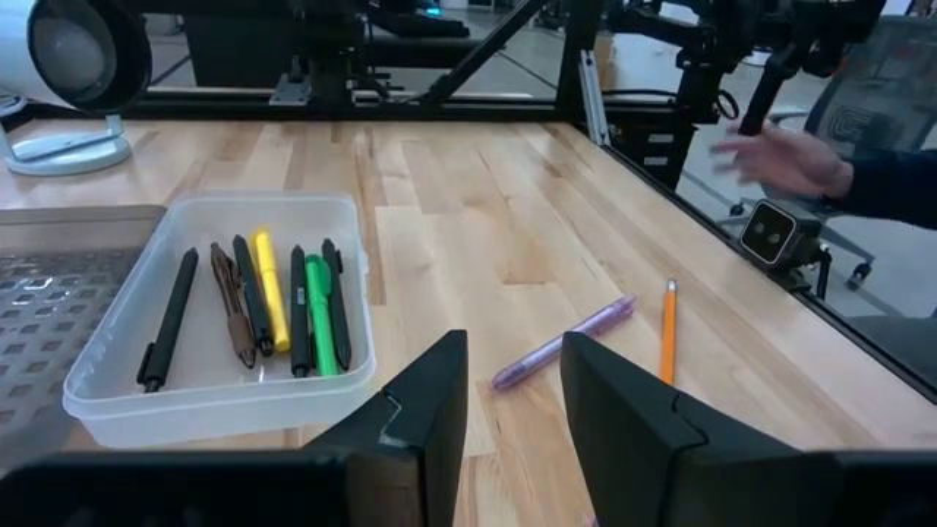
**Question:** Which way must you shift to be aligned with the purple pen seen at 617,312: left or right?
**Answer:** In this image, the purple pen seen at 617,312 sits on the gripper's right.

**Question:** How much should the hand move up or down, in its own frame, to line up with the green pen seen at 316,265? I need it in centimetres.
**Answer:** The up/down move of the end effector in its own frame that lines it up with the green pen seen at 316,265 is 5.6 centimeters down.

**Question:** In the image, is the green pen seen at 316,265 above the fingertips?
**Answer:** Yes.

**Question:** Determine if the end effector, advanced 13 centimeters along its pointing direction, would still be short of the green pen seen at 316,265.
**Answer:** Yes.

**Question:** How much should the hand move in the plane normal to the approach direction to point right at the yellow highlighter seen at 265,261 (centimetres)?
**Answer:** The alignment correction needed for the yellow highlighter seen at 265,261 in the tool frame is 15.7 centimeters to the left and 5.4 centimeters down.

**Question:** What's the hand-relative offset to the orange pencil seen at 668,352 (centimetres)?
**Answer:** In gripper coordinates, the offset from the fingertips to the orange pencil seen at 668,352 is 11.7 centimeters to the right, 10.3 centimeters down and 17.6 centimeters forward.

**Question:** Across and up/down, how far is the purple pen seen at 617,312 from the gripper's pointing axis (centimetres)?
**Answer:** The sideways and vertical offset from the gripper's axis to the purple pen seen at 617,312 is 9.2 centimeters to the right and 9.0 centimeters down.

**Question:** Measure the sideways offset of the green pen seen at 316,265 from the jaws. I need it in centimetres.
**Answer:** Centering the tool tip on the green pen seen at 316,265 calls for a sideways translation of 11.9 centimeters to the left.

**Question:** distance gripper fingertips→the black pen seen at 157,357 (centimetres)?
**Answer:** The Euclidean distance from the gripper fingertips to the black pen seen at 157,357 is 23.7 centimeters.

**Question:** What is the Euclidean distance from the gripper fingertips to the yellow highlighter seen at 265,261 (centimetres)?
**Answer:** Measured at the fingertips, my distance to the yellow highlighter seen at 265,261 is 27.3 centimeters.

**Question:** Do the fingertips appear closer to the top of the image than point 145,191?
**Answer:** No.

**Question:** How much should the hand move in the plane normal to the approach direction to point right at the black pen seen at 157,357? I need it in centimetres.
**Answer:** To line the gripper up with the black pen seen at 157,357 in its own frame, it should move 18.4 centimeters to the left and 7.9 centimeters down.

